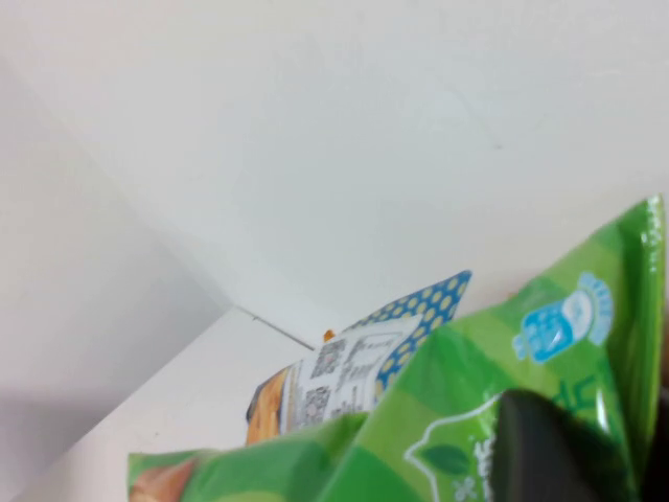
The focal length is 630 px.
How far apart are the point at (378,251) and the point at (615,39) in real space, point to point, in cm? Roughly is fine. Approx. 25cm.
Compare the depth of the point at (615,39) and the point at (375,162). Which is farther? The point at (375,162).
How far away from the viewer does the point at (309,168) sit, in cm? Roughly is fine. Approx. 42cm.
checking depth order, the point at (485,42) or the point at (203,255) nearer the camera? The point at (485,42).
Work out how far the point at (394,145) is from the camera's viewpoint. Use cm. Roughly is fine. Approx. 32cm.
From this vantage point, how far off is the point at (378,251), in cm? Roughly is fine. Approx. 42cm.
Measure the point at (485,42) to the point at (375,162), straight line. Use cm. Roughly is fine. Approx. 12cm.
